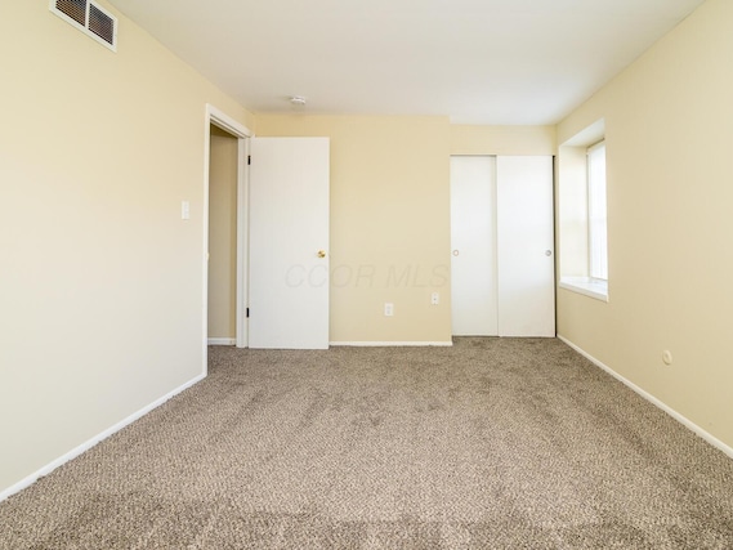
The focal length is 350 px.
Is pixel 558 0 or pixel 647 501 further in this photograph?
pixel 558 0

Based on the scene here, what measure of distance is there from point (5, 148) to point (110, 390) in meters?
1.18

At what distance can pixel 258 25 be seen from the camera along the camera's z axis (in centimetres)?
193

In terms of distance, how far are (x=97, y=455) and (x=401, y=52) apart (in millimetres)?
2728

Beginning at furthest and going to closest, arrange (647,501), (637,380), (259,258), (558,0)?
(259,258), (637,380), (558,0), (647,501)

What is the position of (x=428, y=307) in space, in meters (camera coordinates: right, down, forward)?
(0.61, 0.32, 3.40)

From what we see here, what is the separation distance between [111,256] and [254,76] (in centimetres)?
164

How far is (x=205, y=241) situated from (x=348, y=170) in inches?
59.1

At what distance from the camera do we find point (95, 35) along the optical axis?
1.66 meters

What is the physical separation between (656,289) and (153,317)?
10.0 ft

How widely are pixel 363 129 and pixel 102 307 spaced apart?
259 cm

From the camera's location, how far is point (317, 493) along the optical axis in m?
1.31

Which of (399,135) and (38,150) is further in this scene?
(399,135)

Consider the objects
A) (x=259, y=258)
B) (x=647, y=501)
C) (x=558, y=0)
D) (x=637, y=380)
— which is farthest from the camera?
(x=259, y=258)

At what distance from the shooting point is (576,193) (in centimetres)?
345

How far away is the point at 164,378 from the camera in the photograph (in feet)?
7.13

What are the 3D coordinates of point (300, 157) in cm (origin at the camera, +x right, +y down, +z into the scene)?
(-61, -109, 320)

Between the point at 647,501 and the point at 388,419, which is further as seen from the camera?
the point at 388,419

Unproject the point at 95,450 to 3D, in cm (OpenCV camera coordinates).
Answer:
(-128, 83, 163)

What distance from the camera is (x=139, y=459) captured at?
5.09ft

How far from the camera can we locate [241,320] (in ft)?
10.8

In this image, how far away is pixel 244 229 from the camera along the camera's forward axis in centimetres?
328

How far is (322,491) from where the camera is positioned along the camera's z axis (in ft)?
4.36
